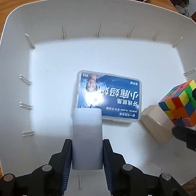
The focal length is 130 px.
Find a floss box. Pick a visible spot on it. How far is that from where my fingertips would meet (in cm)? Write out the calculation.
Where the fingertips would meet: at (86, 144), depth ≈ 13.1 cm
Floss box: at (108, 98), depth ≈ 15.4 cm
Forward = object depth − fingertip depth = 15.4 − 13.1 = 2.3 cm
Right of the fingertips ≈ 2.6 cm
Down from the fingertips ≈ -5.0 cm
Total distance = √(forward² + right² + down²) = √(2.3² + 2.6² + (-5.0)²) = 6.1 cm
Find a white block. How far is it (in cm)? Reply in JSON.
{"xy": [86, 135], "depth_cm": 10.3}
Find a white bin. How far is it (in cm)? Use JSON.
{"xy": [16, 32], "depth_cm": 12.9}
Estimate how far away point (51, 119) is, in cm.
17.8
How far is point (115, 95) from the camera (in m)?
0.154
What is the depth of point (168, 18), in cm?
14.2
